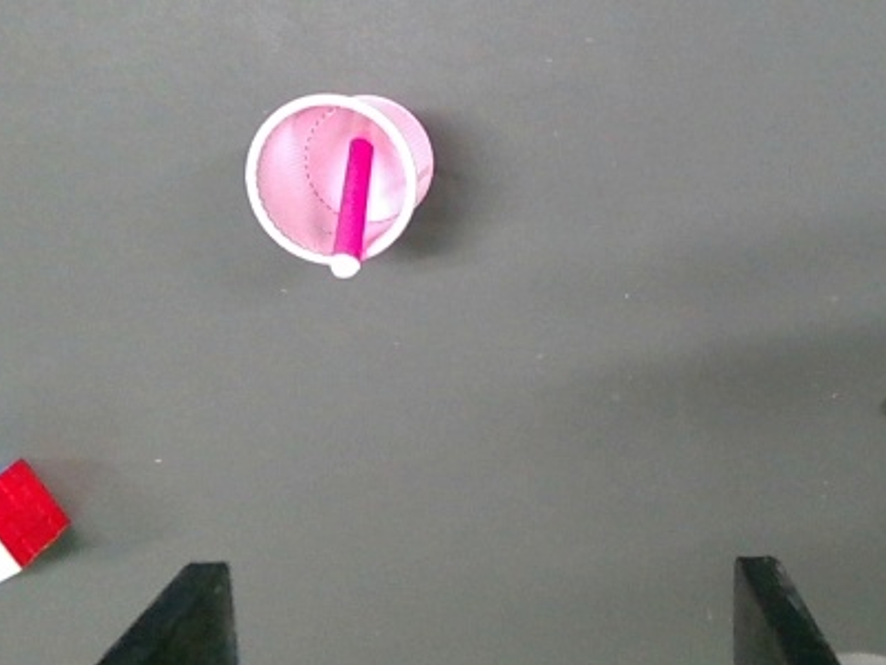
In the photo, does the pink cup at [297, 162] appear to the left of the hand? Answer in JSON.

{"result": true}

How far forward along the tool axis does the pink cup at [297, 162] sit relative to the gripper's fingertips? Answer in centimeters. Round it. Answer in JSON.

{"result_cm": 36}

